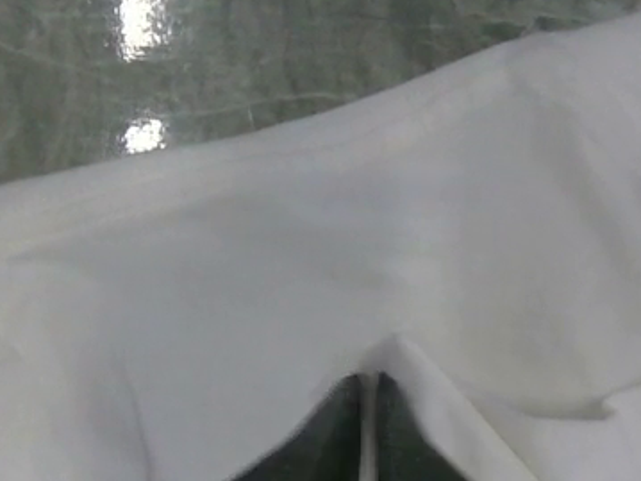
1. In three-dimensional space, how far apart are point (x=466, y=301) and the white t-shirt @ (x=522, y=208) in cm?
2.5 centimetres
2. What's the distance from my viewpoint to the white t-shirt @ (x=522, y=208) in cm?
15.9 centimetres
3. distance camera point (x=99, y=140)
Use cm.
16.5 centimetres
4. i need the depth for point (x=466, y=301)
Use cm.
16.1 centimetres
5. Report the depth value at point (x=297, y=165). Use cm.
15.6 centimetres
